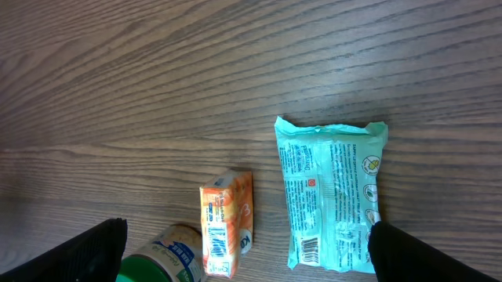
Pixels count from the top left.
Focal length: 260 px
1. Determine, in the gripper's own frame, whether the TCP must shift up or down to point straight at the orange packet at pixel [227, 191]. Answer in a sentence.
In gripper coordinates, the vertical direction toward the orange packet at pixel [227, 191] is down.
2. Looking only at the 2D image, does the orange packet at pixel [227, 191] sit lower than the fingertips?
No.
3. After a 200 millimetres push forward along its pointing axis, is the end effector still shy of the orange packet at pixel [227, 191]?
No
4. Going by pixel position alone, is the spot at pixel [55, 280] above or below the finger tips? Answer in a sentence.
The spot at pixel [55, 280] appears below the finger tips in the picture.
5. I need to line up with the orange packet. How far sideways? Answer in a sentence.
Seen from the wrist camera, the orange packet is offset from the fingertips by 16 millimetres to the left.
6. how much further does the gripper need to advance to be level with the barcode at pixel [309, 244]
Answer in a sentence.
The forward distance from the fingertips along the tool axis to the barcode at pixel [309, 244] is 74 millimetres.
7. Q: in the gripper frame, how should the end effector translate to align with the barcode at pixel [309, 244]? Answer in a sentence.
Lining up the fingers on the barcode at pixel [309, 244] means moving them 46 millimetres to the right and 84 millimetres down.
